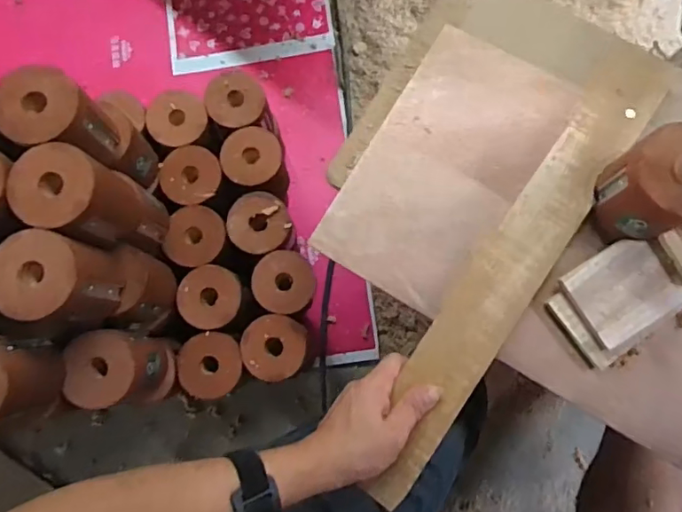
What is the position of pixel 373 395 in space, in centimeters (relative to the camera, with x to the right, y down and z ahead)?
(2.9, 12.0, 46.5)

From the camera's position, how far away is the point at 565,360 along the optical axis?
0.493 m

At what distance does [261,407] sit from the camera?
2.726 feet

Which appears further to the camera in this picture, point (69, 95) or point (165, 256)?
point (165, 256)

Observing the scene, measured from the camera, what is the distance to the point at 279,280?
0.663 m

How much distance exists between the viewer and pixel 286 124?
0.878 metres

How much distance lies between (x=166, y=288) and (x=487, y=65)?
1.454ft

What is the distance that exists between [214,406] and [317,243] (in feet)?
1.392

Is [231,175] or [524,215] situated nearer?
[524,215]

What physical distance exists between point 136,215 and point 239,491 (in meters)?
0.309

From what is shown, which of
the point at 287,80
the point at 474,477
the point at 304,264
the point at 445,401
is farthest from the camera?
the point at 287,80

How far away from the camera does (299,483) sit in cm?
41.6

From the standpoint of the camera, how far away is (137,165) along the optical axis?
61.5 cm

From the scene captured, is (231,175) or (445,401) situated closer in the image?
(445,401)

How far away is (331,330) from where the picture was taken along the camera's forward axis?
837 millimetres

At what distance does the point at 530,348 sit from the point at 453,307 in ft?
0.263

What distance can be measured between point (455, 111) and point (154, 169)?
0.377 meters

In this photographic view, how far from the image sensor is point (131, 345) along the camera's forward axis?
1.838 feet

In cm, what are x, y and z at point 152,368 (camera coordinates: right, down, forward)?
(-20.7, 12.3, 59.2)

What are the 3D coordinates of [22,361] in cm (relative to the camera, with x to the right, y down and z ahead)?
(-28.6, 9.5, 48.4)

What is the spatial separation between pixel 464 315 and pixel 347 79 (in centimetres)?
54.4

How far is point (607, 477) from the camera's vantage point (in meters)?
0.620

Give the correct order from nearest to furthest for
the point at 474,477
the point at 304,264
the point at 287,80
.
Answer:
the point at 304,264
the point at 474,477
the point at 287,80
